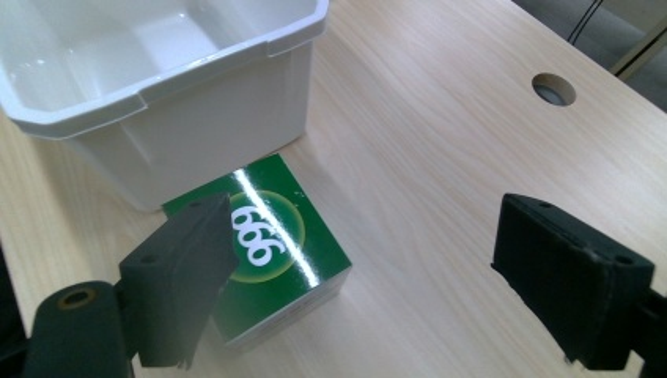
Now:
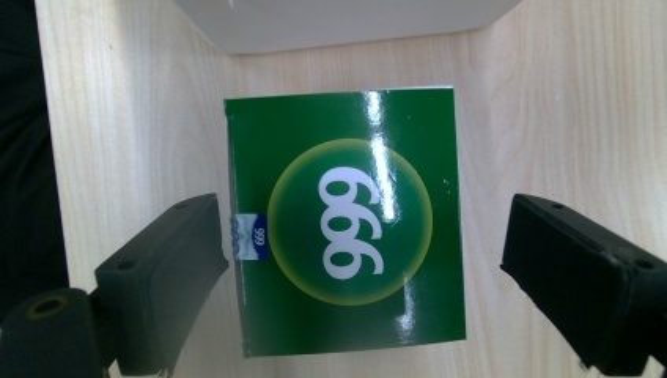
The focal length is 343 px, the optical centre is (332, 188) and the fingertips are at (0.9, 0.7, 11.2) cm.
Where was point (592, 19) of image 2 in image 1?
[356, 111]
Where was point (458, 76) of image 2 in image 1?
[302, 165]
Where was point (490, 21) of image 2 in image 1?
[302, 130]
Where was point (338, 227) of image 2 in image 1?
[250, 238]
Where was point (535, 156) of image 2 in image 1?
[372, 186]
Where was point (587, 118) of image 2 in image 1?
[386, 154]
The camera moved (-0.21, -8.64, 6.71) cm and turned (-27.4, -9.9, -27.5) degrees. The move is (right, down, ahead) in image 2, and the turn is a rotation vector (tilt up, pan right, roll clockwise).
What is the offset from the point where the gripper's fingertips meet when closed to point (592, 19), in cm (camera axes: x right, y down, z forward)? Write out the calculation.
Match in image 1: (356, 111)
Lens distortion: small
Without the rotation = (356, 111) rotated by (27.4, 9.9, 27.5) degrees = (521, -55)
Shift in y = -55 - 19 = -74 px
Pixels from centre = -55 - 188 = -243 px
Depth = (focal length * move down - pixels from centre * move ahead) / shift = (343 * (-8.64) - (-243) * 6.71) / (-74) = (-2963.52 - (-1630.53)) / (-74) = -1332.99 / (-74) = 18.0 cm
Right of the camera ~ 13.8 cm
Down from the camera ~ -9.0 cm
Offset = (right, down, depth) - fingertips = (13.8, -9.0, 18.0) - (0.9, 0.7, 11.2) = (12.9, -9.7, 6.8) cm
Between the fingers? no
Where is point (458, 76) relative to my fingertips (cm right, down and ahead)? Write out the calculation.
Match in image 1: (302, 165)
Lens distortion: small
Without the rotation = (302, 165) rotated by (27.4, 9.9, 27.5) degrees = (421, -12)
Shift in y = -12 - 76 = -88 px
Pixels from centre = -12 - 188 = -200 px
Depth = (focal length * move down - pixels from centre * move ahead) / shift = (343 * (-8.64) - (-200) * 6.71) / (-88) = (-2963.52 - (-1342)) / (-88) = -1621.52 / (-88) = 18.4 cm
Right of the camera = (x - centre x) * depth / focal length = (458 - 332) * 18.4 / 343 = 6.8 cm
Down from the camera = (y - centre y) * depth / focal length = (76 - 188) * 18.4 / 343 = -6.0 cm
Offset = (right, down, depth) - fingertips = (6.8, -6.0, 18.4) - (0.9, 0.7, 11.2) = (5.9, -6.7, 7.2) cm
Between the fingers? no
